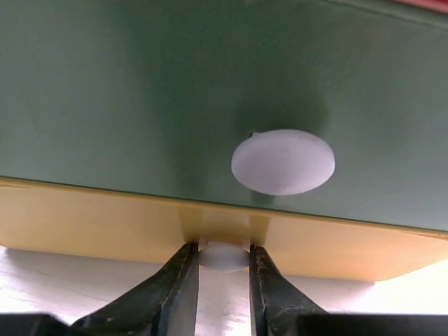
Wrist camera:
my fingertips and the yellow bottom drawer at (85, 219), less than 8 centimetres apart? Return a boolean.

true

